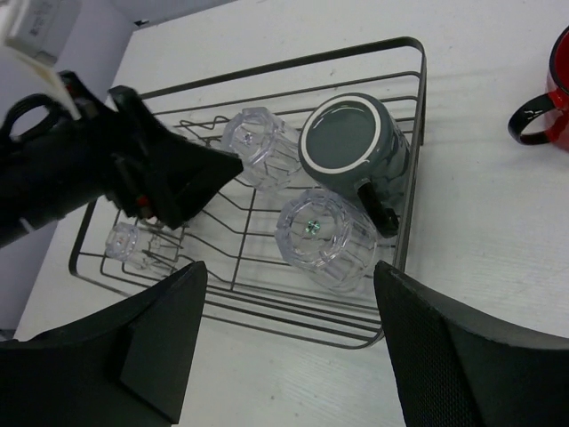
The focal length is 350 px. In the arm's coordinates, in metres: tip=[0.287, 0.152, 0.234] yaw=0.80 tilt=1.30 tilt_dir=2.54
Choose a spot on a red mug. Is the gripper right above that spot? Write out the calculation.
Red mug: at (552, 104)
Where the gripper would land: (410, 313)
Error right in the picture: about 0.133 m
Error up in the picture: about 0.128 m
Picture right, in the arm's axes = (cos(yaw), sin(yaw)) = (cos(0.80), sin(0.80)) = (0.697, 0.717)
Picture up, in the arm's axes = (-sin(yaw), cos(yaw)) = (-0.717, 0.697)
Move = error right * picture right + error up * picture up = 0.133 * (0.697, 0.717) + 0.128 * (-0.717, 0.697) = (0.001, 0.185) m
Target = tip + move = (0.287, 0.152) + (0.001, 0.185) = (0.288, 0.337) m
Distance to move = sqrt(0.001^2 + 0.185^2) = 0.185 m
Lined up (within 0.02 m)? 0.185 >= 0.02, so no
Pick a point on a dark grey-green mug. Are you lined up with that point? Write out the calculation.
Dark grey-green mug: at (352, 147)
Where the gripper would land: (410, 313)
Error right in the picture: about -0.004 m
Error up in the picture: about 0.117 m
Picture right, in the arm's axes = (cos(yaw), sin(yaw)) = (cos(0.80), sin(0.80)) = (0.697, 0.717)
Picture up, in the arm's axes = (-sin(yaw), cos(yaw)) = (-0.717, 0.697)
Move = error right * picture right + error up * picture up = -0.004 * (0.697, 0.717) + 0.117 * (-0.717, 0.697) = (-0.087, 0.079) m
Target = tip + move = (0.287, 0.152) + (-0.087, 0.079) = (0.200, 0.231) m
Distance to move = sqrt((-0.087)^2 + 0.079^2) = 0.118 m
Lined up (within 0.02 m)? 0.118 >= 0.02, so no
